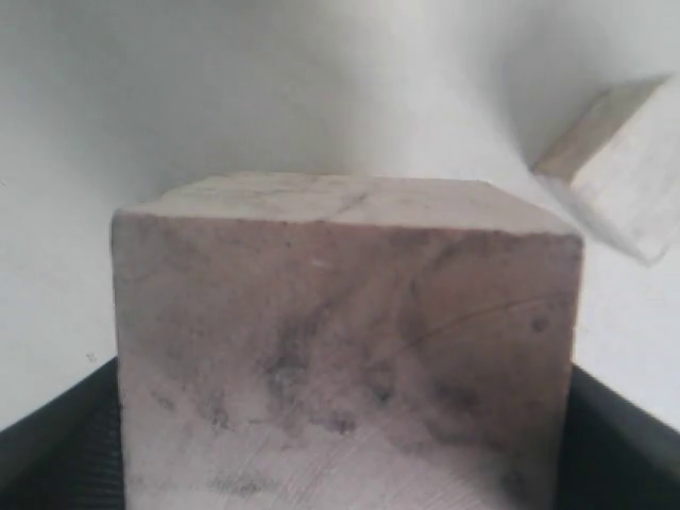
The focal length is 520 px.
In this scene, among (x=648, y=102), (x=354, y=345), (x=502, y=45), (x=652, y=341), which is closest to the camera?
(x=354, y=345)

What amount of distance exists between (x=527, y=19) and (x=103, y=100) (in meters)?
0.161

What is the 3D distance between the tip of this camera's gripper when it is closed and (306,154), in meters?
0.106

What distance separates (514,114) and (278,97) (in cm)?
8.9

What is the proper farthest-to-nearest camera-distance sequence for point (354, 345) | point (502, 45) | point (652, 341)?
point (652, 341) > point (502, 45) > point (354, 345)

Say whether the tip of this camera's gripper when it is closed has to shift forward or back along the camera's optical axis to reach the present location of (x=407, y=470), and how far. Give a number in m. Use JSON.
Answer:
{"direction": "back", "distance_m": 0.051}

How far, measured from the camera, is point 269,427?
72 mm

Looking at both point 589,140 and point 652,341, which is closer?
point 589,140

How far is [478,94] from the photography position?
19.7 centimetres

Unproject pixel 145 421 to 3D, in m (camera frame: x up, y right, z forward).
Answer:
(-0.026, -0.027, 0.075)

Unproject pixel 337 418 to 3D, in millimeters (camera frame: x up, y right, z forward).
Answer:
(-25, 0, 71)

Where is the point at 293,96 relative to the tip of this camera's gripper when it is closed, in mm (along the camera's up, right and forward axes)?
(85, -16, 80)

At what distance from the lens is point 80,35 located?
0.198m

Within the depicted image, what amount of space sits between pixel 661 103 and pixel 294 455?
152mm

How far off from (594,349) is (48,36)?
0.248m

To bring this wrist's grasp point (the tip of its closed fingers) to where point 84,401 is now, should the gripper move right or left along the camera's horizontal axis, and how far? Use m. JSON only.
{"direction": "left", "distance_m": 0.036}

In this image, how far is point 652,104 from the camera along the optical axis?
15.9cm

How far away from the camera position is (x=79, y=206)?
0.213 metres

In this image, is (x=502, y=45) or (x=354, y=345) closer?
(x=354, y=345)

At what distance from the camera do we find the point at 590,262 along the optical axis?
0.690 ft

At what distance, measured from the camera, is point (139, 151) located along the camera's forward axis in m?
0.207

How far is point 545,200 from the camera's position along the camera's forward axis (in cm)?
20.4

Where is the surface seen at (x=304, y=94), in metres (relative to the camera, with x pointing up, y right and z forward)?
(0.053, -0.013, 0.199)

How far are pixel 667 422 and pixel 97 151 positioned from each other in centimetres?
26.1

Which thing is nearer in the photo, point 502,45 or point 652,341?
point 502,45

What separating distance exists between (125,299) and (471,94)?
6.31 inches

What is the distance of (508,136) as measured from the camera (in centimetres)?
20.0
